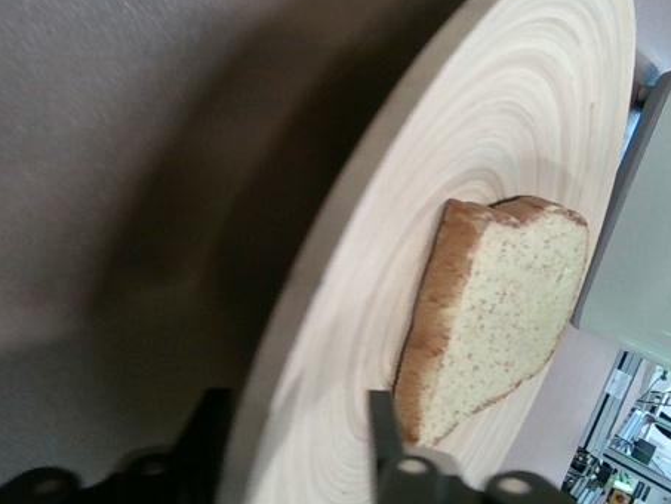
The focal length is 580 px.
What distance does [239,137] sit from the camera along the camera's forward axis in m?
0.15

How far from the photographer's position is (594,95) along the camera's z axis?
26.7 centimetres

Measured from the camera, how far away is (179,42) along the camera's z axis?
12.5 cm

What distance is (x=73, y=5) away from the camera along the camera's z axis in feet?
0.34

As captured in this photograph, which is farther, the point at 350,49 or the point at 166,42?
the point at 350,49

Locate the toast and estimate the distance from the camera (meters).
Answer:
(502, 310), 0.257 meters

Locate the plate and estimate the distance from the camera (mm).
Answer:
(508, 117), 220 mm

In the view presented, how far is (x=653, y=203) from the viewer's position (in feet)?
1.53

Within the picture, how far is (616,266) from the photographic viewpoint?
48.4 cm

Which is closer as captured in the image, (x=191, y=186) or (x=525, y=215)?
(x=191, y=186)

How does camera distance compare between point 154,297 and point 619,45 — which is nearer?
point 154,297

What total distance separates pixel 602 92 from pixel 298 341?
221 mm

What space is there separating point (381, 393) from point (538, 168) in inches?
6.17

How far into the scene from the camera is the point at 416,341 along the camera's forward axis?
229mm

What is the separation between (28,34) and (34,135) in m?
0.02

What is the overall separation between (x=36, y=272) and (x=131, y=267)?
0.92 inches

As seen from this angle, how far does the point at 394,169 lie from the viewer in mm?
141

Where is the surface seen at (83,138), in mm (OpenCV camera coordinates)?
(-52, -23, 117)

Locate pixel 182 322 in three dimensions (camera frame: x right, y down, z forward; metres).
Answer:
(-0.042, 0.019, 0.160)
